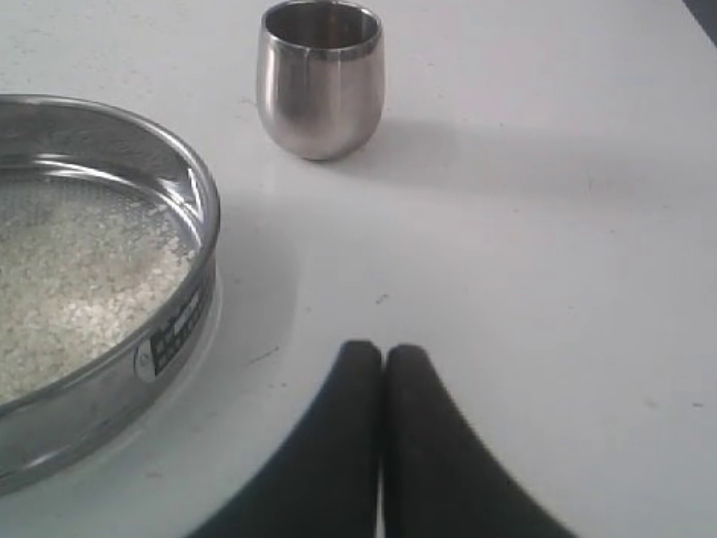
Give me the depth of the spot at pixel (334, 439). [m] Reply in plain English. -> In camera coordinates, the spot at pixel (334, 439) has a depth of 0.086 metres.
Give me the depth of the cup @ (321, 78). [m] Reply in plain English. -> In camera coordinates, the cup @ (321, 78) has a depth of 0.392 metres.
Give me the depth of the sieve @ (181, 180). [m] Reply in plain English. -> In camera coordinates, the sieve @ (181, 180) has a depth of 0.374 metres.
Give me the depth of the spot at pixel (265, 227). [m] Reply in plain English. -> In camera coordinates, the spot at pixel (265, 227) has a depth of 0.389 metres.
